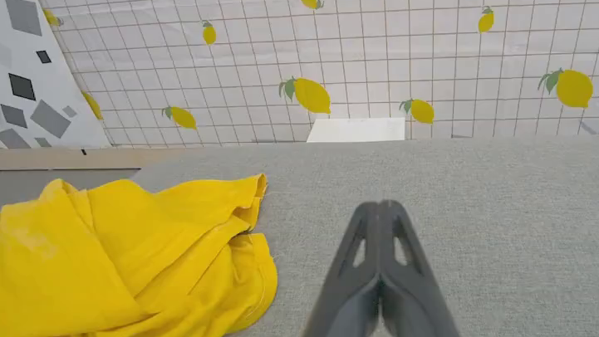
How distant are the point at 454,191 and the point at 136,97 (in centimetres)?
93.3

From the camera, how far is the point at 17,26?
3.382ft

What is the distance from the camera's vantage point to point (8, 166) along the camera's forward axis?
1.33 metres

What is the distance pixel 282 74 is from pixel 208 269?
0.74m

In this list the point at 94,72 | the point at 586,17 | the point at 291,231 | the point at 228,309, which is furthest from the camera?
the point at 94,72

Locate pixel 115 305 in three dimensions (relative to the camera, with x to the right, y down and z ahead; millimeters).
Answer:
(-97, 73, 228)

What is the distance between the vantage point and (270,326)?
26.2cm

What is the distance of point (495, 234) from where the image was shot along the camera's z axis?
0.29 m

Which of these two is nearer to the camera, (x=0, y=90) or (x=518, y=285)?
(x=518, y=285)

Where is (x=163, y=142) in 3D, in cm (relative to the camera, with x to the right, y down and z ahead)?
(-35.5, -7.0, 114.5)

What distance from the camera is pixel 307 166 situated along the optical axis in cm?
42.5

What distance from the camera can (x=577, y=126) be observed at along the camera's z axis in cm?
85.7

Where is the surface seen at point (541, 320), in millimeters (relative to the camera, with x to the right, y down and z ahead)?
(145, 92, 220)

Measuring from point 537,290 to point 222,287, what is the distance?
20.2 cm

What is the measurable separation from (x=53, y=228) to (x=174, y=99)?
831mm

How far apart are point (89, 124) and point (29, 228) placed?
38.80 inches

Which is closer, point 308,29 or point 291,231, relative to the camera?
point 291,231

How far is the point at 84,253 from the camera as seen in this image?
25.1cm

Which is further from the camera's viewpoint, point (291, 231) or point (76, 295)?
point (291, 231)

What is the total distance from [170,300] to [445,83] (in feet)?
2.60

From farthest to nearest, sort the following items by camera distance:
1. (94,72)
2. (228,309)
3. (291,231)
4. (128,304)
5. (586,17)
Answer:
(94,72) → (586,17) → (291,231) → (228,309) → (128,304)

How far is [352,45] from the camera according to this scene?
2.890 ft

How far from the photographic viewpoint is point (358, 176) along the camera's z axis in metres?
0.39
